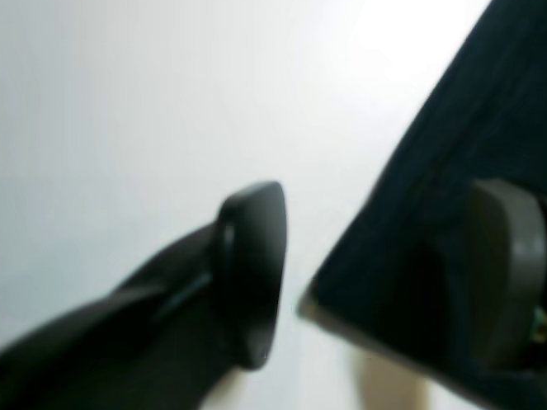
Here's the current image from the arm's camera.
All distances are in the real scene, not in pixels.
distance from the spot at pixel (295, 285) to the spot at pixel (378, 13) is roughly 96 mm
Judging by eye, the spot at pixel (378, 13) is 153 mm from the camera.
The picture puts the spot at pixel (311, 325) at a depth of 150 mm.
Seen from the camera, the spot at pixel (295, 285) lies at a depth of 151 mm.
The real-world distance between the spot at pixel (181, 38) and the spot at pixel (514, 119) is approximately 112 mm.
From the viewpoint of this photo, the spot at pixel (354, 11) is 154 mm away.
The camera sees the spot at pixel (331, 50) at a depth of 154 mm.
From the lens, the spot at pixel (181, 38) is about 158 mm away.
